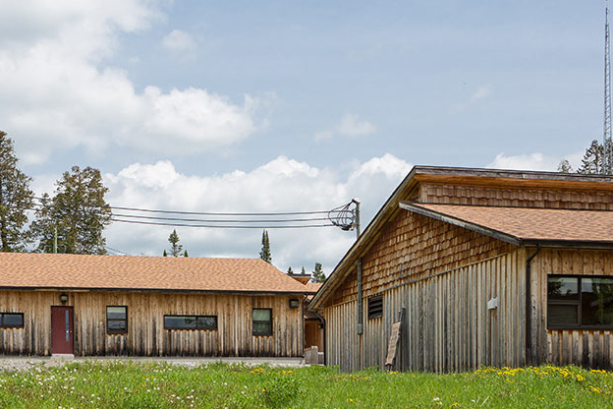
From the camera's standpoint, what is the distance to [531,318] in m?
20.5

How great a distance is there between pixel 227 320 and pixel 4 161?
121 ft

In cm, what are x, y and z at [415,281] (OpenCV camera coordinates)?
(308, 219, 2640)

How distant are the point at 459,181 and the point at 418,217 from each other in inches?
70.6

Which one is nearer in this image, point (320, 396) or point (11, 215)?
point (320, 396)

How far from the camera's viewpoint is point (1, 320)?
40323 mm

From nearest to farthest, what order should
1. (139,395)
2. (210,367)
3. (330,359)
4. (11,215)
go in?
1. (139,395)
2. (210,367)
3. (330,359)
4. (11,215)

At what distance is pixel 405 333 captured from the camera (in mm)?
26828

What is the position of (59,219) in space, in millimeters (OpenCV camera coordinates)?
(-19990, 1242, 73590)

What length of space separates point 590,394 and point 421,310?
10.3 metres

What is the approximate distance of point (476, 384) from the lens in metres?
17.0

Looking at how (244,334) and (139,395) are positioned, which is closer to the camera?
(139,395)

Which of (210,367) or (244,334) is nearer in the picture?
(210,367)

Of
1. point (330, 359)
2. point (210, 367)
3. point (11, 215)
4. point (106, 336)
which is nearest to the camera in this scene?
point (210, 367)

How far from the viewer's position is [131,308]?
41931mm

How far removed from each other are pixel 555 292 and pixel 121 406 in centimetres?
1033

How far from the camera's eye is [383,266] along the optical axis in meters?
29.1

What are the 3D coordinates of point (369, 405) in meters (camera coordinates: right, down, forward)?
(1.06, 3.39, 15.68)

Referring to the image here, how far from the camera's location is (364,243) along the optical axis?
99.1 ft

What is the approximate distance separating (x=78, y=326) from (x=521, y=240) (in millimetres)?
26525

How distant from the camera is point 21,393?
17.7m

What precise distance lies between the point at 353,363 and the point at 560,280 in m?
11.9

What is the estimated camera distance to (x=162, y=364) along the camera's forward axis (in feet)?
103
